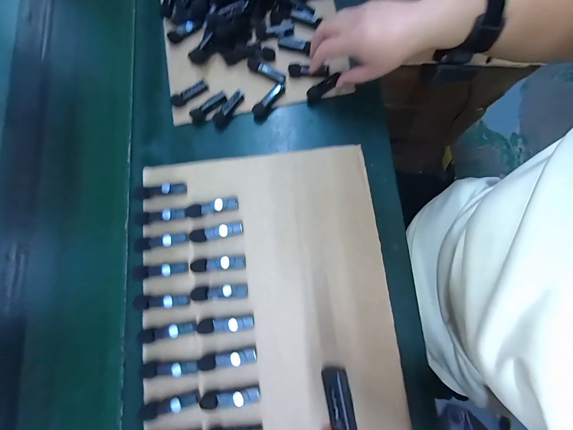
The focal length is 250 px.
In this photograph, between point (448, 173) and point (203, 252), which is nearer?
point (203, 252)

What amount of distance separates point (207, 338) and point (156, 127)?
32.4 centimetres

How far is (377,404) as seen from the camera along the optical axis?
10.79 inches

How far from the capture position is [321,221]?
0.329 meters

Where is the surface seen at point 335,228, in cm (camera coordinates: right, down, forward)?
(6.4, 1.8, 32.8)

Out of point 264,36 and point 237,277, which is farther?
point 264,36

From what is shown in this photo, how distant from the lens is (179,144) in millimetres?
385

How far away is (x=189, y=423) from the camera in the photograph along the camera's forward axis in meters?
0.276

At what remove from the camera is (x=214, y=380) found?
0.928ft

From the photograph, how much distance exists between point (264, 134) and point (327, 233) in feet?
0.604

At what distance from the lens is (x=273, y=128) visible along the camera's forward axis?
39.0 centimetres

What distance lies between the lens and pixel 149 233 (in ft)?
1.031

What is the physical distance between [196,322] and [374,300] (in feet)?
0.701

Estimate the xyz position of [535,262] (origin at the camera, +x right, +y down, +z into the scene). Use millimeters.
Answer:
(193, 37, 193)

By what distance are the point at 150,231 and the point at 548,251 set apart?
1.281 ft

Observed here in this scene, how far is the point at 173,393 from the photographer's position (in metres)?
0.279

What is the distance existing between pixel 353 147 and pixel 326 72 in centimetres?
14.3

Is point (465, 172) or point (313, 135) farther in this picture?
point (465, 172)

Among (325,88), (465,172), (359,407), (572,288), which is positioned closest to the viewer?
(572,288)

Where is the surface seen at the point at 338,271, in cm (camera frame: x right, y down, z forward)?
(6.6, 7.2, 31.4)

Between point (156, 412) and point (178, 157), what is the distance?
0.321m

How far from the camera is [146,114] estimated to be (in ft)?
1.313

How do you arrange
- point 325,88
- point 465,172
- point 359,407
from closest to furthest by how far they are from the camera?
point 359,407
point 325,88
point 465,172
